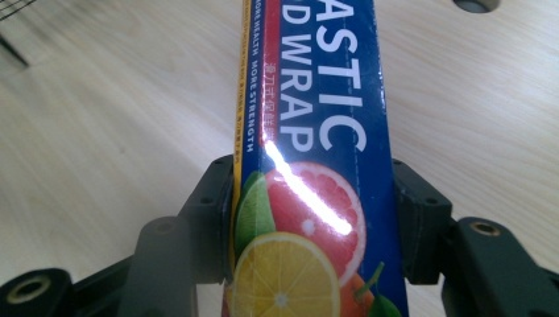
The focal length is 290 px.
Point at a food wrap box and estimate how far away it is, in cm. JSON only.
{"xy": [315, 250], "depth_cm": 6.3}
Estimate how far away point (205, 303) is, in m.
0.20
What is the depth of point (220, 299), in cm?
20.1
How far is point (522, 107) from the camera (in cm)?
24.6
